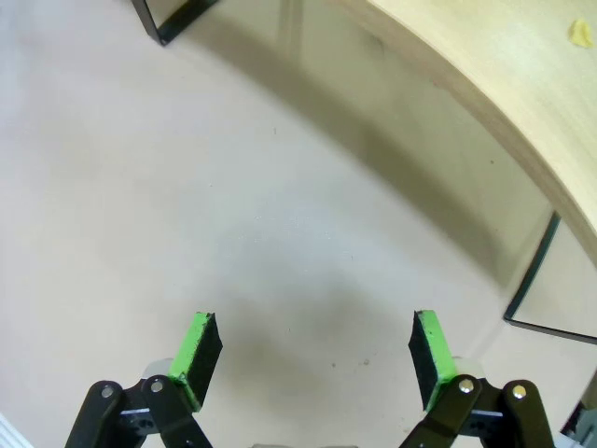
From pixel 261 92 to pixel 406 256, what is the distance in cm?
17.0

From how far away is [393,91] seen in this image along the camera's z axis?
0.265 metres

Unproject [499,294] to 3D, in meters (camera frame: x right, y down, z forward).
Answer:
(0.168, 0.054, 0.253)

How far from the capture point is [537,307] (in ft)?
0.856

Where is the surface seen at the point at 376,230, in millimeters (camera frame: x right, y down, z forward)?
(54, -1, 248)

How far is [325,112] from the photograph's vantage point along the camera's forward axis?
10.06 inches

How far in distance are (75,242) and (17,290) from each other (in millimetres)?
78

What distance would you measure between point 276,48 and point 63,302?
0.889 ft

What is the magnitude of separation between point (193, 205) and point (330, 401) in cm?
17.4

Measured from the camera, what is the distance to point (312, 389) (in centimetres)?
22.7

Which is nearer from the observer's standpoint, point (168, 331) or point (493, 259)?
point (168, 331)

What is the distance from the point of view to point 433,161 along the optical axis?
0.856ft

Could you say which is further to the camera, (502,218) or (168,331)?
(502,218)

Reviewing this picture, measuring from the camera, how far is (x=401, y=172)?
0.256m

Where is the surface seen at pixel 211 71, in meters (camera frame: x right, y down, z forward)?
(-0.075, -0.131, 0.250)

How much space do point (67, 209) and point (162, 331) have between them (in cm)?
12.4

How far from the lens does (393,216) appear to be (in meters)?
0.251

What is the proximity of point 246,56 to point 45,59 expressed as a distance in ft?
0.703

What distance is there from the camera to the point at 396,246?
248mm

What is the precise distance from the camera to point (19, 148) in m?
0.223
